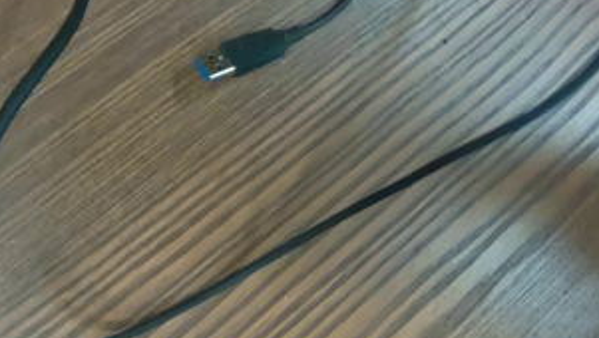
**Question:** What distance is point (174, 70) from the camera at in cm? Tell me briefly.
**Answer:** Point (174, 70) sits about 26.4 cm away.

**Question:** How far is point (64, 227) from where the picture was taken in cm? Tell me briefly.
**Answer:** Its depth is about 24.8 cm.

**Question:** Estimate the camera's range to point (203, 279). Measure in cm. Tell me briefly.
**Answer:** Its depth is about 26.9 cm.

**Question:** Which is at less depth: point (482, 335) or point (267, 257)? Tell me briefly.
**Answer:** Going with point (267, 257).

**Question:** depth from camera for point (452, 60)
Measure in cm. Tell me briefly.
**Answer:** The depth is 31.2 cm.

